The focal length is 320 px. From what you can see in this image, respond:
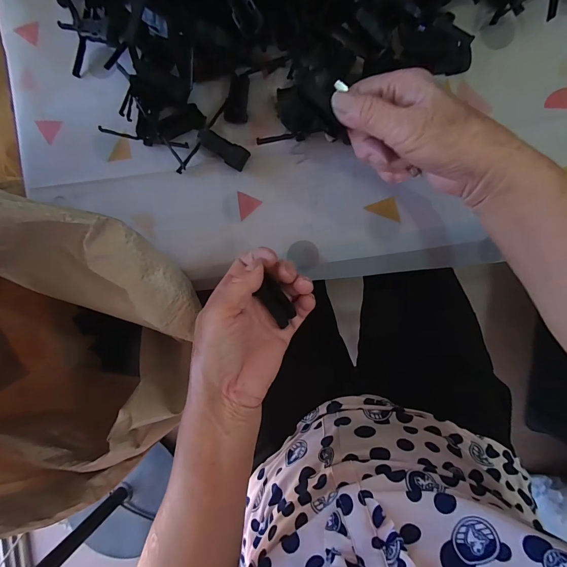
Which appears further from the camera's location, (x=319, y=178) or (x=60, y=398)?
(x=60, y=398)

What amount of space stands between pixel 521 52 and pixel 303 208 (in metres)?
0.248

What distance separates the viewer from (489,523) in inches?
8.81

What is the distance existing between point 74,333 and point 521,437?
1.116 metres

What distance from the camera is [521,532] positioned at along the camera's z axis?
21.1 centimetres

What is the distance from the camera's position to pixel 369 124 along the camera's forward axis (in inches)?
8.70

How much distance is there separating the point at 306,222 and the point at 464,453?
0.290 meters

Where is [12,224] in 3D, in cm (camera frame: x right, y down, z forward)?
(-18.7, -4.1, 22.0)

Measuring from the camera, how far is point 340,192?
1.012 ft

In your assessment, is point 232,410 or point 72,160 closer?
point 232,410

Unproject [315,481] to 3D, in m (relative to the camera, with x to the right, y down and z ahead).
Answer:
(0.031, 0.193, 0.311)

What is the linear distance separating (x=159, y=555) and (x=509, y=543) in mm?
248

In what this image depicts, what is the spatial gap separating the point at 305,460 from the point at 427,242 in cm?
25.6

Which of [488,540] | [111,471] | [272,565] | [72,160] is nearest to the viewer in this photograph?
[488,540]

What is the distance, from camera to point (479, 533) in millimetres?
223

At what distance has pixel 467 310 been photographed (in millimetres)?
439

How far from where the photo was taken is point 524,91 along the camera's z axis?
11.84 inches

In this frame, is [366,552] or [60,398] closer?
[366,552]

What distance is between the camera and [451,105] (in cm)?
20.5

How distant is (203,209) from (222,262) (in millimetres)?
57

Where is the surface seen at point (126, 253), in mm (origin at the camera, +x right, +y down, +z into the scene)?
(-129, -25, 262)

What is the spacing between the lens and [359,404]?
38.3 cm

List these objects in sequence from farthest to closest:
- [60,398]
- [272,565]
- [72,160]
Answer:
[60,398] > [72,160] > [272,565]
